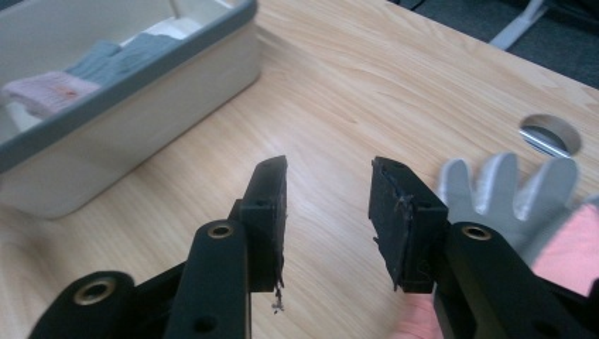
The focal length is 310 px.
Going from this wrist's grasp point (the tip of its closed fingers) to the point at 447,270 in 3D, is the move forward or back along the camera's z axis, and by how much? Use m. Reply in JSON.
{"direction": "back", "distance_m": 0.043}

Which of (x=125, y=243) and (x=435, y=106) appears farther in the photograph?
(x=435, y=106)

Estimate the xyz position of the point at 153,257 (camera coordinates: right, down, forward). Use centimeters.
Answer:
(-11.1, 6.8, 23.4)

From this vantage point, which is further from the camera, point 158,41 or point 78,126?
point 158,41

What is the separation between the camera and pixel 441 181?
234mm

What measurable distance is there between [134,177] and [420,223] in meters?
0.265

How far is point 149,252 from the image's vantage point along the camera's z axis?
0.236 metres

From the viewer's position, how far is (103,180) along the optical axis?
10.08 inches

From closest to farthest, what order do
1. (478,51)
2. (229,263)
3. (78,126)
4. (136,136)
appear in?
(229,263) < (78,126) < (136,136) < (478,51)

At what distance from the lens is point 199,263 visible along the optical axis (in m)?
0.061

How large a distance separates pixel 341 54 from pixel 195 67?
0.558ft

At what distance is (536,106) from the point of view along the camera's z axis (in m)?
0.292

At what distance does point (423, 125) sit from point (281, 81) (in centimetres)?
15.0

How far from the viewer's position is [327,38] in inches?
14.28

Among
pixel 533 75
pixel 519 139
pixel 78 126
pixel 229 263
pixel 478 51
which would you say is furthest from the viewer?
pixel 478 51

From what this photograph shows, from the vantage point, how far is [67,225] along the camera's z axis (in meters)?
0.251

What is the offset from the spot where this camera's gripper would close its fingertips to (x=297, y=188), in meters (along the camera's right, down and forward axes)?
(-0.010, 0.010, 0.146)

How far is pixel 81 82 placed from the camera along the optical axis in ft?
0.942

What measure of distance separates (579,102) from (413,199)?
33.3 cm

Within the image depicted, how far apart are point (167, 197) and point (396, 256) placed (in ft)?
0.743

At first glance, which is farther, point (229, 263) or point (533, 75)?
point (533, 75)

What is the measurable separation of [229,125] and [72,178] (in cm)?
13.4

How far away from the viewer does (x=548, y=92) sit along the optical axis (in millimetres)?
301

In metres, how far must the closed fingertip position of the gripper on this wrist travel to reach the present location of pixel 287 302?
0.133

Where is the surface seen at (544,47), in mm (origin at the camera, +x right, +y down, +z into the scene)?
(973, -483, 1206)

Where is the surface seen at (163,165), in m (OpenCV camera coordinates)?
(-0.123, -0.003, 0.277)

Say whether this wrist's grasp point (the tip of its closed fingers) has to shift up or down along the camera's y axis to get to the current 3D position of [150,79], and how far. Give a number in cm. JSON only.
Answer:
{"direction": "up", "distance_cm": 7.3}
